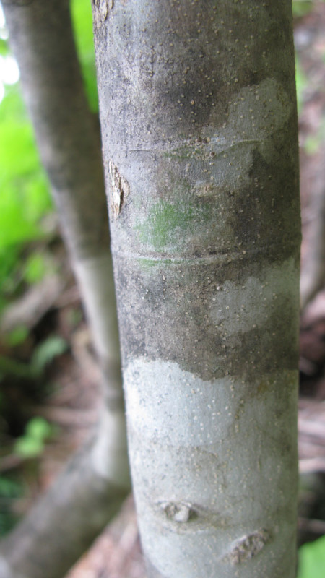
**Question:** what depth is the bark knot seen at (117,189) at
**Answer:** 9.5 in

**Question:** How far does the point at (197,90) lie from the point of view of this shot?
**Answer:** 9.1 in

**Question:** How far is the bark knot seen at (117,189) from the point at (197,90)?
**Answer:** 1.8 in

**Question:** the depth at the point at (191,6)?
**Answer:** 9.0 in

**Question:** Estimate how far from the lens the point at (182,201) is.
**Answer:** 9.2 in

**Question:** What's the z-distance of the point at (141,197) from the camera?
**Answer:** 9.4 in

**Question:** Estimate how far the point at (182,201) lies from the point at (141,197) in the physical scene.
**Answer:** 0.6 in

